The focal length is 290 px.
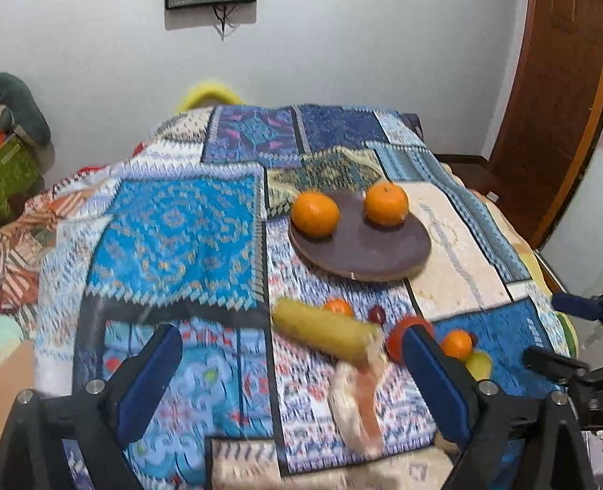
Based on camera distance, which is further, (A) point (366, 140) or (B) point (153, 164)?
(A) point (366, 140)

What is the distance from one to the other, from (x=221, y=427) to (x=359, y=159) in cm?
51.2

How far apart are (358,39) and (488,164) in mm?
1512

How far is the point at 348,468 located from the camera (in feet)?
0.571

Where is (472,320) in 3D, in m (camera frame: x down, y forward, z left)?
(0.092, 0.297, -0.210)

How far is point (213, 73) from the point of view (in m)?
1.118

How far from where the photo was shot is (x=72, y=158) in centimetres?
110.3

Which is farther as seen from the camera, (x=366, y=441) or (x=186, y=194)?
(x=186, y=194)

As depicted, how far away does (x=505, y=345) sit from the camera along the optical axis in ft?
0.905

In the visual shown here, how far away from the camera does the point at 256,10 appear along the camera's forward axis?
3.144ft

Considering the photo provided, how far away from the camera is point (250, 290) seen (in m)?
0.314

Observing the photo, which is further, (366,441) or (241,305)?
(241,305)

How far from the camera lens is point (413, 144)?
0.626 meters

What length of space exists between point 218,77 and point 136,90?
39.8cm

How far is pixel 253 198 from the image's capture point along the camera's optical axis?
437 millimetres

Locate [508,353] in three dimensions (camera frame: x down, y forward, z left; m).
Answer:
(0.132, 0.266, -0.255)

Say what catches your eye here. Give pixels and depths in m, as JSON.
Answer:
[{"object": "plate", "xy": [367, 250], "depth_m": 0.368}, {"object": "quilt", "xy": [180, 236], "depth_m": 0.342}]

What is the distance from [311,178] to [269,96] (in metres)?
1.009
